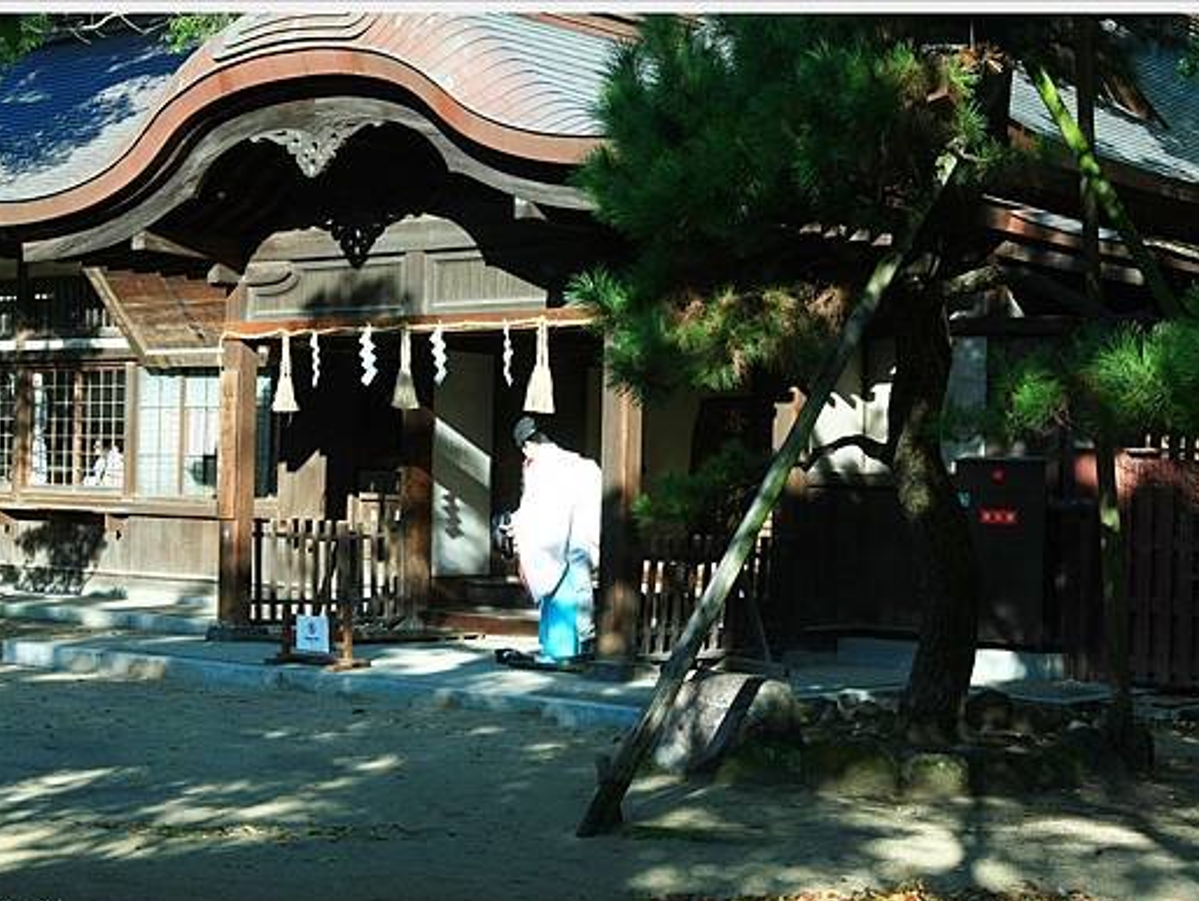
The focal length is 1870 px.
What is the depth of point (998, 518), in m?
12.363
